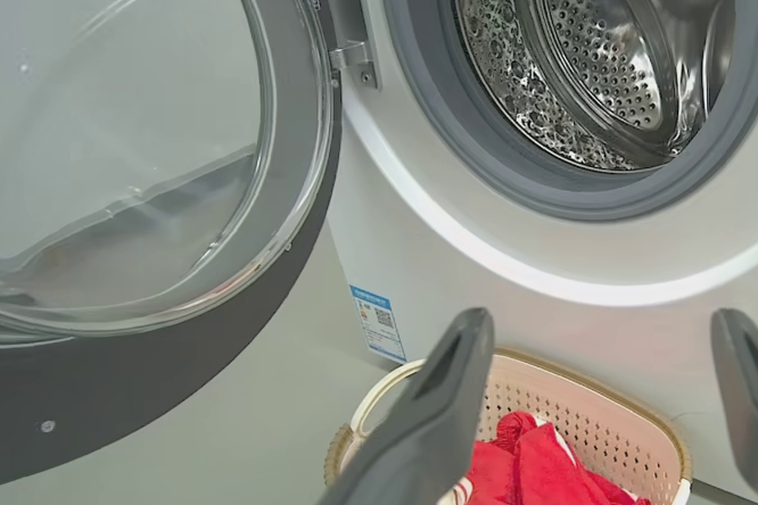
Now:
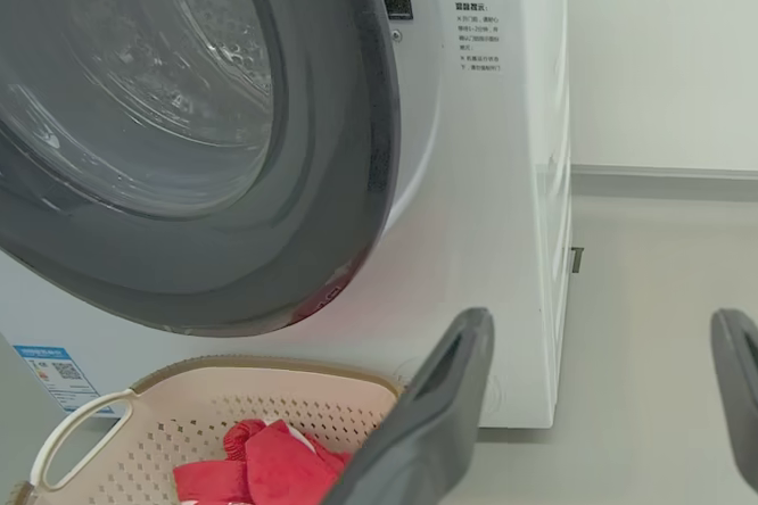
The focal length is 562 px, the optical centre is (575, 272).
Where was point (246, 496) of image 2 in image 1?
[518, 500]
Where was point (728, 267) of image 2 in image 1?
out of view
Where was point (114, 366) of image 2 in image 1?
[420, 326]
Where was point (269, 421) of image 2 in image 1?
[540, 420]
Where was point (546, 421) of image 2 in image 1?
out of view
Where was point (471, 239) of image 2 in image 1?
out of view
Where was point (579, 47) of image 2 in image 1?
out of view
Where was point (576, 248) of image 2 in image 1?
out of view
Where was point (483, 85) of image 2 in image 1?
out of view
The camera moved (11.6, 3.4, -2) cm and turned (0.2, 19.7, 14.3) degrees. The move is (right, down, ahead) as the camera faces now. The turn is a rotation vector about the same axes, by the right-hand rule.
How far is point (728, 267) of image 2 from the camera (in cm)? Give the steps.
Match in image 1: out of view, so can't triangulate
Depth by eye: about 91.4 cm
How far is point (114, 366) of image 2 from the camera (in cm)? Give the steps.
Match in image 1: (420, 326)
Lens distortion: too large to triangulate
Depth by eye: about 56.2 cm
